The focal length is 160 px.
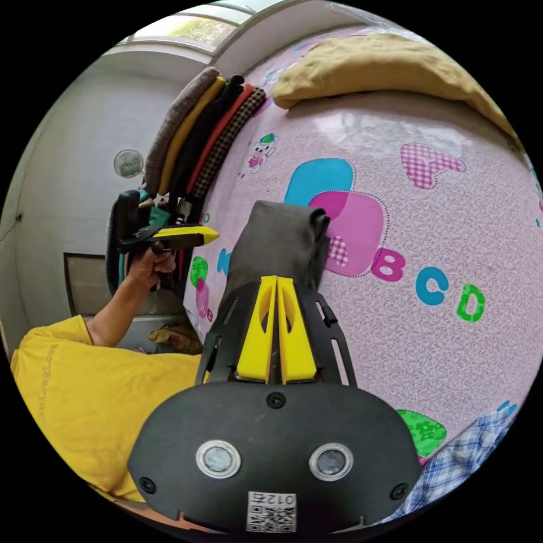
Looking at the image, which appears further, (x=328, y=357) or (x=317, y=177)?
(x=317, y=177)

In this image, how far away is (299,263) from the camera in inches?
9.90

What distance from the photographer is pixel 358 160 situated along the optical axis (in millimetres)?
219

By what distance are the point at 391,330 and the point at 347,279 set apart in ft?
0.341

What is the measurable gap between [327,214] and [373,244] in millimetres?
101

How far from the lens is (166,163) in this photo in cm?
52.9

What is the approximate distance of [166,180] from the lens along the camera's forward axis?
594 mm

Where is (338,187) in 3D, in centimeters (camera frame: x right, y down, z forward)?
(12.1, -16.2, 25.0)

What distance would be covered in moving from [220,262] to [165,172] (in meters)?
0.566

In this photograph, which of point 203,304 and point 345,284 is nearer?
point 345,284

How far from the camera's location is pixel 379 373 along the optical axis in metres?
0.180

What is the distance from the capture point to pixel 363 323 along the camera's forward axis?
8.27 inches

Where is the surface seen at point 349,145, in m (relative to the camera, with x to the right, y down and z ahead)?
(0.153, -0.260, 0.230)

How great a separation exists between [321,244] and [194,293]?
62.6 cm

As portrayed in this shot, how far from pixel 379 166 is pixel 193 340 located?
10.492ft

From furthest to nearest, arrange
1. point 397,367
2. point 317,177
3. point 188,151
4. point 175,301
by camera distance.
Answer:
point 175,301
point 188,151
point 317,177
point 397,367

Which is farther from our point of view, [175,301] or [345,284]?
[175,301]

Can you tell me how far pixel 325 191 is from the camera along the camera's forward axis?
26.9cm

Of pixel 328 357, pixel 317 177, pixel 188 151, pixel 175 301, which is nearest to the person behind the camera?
pixel 328 357

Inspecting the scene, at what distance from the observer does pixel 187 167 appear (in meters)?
0.580

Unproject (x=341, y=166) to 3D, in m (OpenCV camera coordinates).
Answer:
(0.133, -0.211, 0.244)

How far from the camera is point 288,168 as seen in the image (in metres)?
0.339

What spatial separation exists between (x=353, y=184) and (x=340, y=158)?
0.072m
